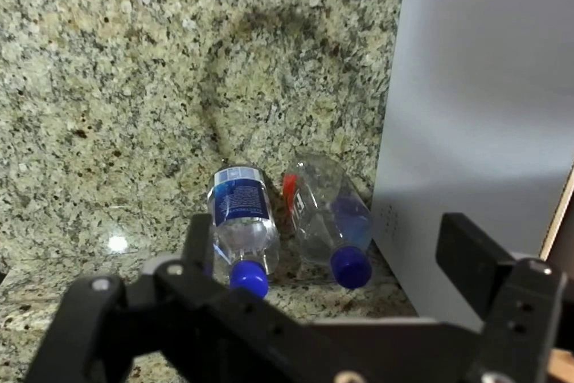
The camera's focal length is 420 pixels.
- Smaller in real life: the blue cap located at (350, 261) or the blue-capped bottle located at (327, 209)?
- the blue cap
- As the camera sees it, how much left or right, up or down, and forward or back does the blue cap located at (350, 261) need to travel to get to the blue-capped bottle located at (327, 209)?
- left: 1.0 centimeters; up: 3.9 centimeters; forward: 4.2 centimeters
